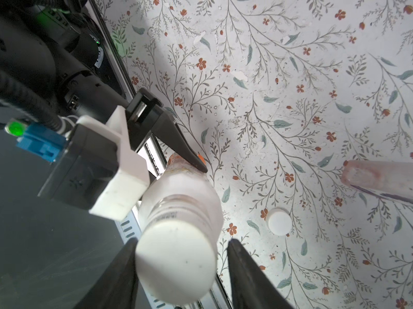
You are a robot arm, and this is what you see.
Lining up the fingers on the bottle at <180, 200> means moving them 0.1 in left and 0.9 in up.
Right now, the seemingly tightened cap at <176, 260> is 0.7 in from the gripper tips.
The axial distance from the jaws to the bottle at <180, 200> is 0.5 in.
